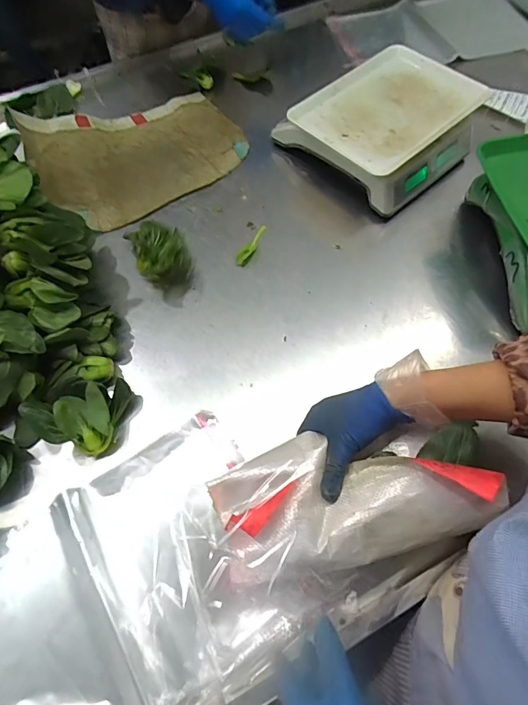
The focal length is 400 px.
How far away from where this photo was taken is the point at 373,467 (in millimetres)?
409

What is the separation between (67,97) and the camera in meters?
0.777

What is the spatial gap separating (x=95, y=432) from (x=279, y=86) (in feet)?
2.770

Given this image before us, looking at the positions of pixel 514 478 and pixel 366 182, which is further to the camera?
pixel 366 182

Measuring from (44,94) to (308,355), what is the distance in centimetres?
70.3

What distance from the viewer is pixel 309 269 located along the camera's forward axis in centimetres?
61.9

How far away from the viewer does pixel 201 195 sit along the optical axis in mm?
682

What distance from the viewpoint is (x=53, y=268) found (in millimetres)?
509

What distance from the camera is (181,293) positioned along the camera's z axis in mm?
605

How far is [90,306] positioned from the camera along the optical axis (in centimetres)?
57.8

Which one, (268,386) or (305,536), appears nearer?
(305,536)

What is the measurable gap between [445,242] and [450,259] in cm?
3.6

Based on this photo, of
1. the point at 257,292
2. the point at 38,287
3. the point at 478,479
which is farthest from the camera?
the point at 257,292

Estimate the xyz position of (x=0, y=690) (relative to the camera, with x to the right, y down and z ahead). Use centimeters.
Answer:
(-25.4, 32.5, 38.9)

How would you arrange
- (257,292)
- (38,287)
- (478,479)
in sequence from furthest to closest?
1. (257,292)
2. (38,287)
3. (478,479)

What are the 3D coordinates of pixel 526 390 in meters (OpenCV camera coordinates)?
(0.232, 0.033, 0.357)

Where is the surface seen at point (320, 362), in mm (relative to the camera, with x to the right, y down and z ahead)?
(80, 13, 566)

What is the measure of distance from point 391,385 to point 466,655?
211 mm

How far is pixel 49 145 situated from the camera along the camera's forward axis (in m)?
0.654

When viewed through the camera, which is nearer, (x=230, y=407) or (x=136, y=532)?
(x=136, y=532)

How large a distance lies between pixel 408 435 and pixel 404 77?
0.601 metres

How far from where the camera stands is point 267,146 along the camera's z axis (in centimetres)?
73.0

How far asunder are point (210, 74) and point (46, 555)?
865 mm
